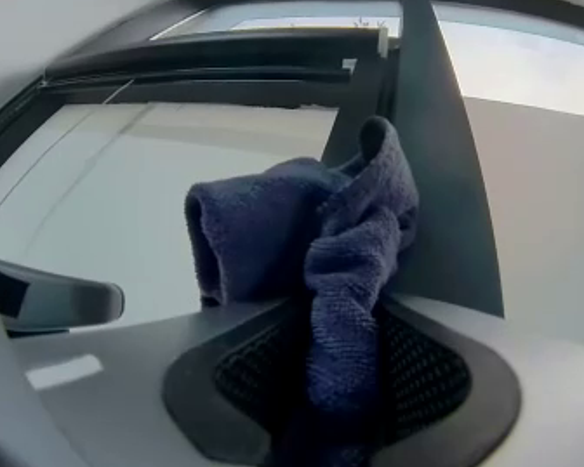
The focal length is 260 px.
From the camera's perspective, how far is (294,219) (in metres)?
0.110

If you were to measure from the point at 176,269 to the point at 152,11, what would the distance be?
1043 millimetres

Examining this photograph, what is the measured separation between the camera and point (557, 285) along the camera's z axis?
166 millimetres

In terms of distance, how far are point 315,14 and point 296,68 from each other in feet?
2.887

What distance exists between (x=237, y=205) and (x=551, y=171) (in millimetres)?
349

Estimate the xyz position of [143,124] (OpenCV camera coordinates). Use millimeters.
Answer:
(-266, -175, 417)

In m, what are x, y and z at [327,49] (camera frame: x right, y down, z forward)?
(0.035, -0.214, 0.258)

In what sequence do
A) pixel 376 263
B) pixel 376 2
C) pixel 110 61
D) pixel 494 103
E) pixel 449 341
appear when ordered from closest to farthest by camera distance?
pixel 449 341, pixel 376 263, pixel 494 103, pixel 110 61, pixel 376 2

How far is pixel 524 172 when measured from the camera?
22.6 centimetres

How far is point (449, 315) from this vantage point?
3.15 inches

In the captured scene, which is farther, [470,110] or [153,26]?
[153,26]

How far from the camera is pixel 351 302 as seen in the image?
0.323 feet

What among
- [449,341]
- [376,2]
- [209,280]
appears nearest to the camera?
[449,341]

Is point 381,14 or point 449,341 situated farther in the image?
point 381,14

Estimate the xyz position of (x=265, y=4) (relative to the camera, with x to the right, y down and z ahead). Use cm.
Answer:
(-16.0, -94.6, 86.0)

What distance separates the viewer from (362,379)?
0.096 m

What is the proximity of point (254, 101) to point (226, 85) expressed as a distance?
1.94 inches

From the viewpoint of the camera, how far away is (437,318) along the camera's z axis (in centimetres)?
7.9

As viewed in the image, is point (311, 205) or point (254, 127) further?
point (254, 127)

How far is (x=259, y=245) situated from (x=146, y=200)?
26.8 centimetres

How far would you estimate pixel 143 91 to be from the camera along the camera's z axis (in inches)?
15.51

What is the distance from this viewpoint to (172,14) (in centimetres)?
81.1

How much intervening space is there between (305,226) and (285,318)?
0.121 feet
